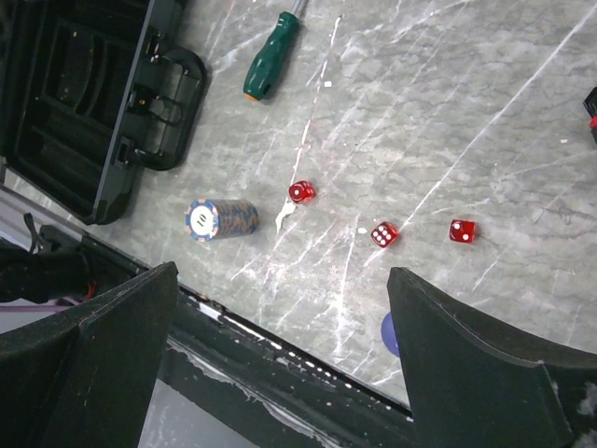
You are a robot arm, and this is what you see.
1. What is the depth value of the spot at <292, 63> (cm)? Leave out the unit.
40.1
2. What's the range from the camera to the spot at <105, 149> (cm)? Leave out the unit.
51.0
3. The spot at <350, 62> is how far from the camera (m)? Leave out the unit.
0.374
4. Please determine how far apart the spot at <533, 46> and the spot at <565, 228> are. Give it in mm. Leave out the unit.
141
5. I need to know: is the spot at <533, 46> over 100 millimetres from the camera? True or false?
true
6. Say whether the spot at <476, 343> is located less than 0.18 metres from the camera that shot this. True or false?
true
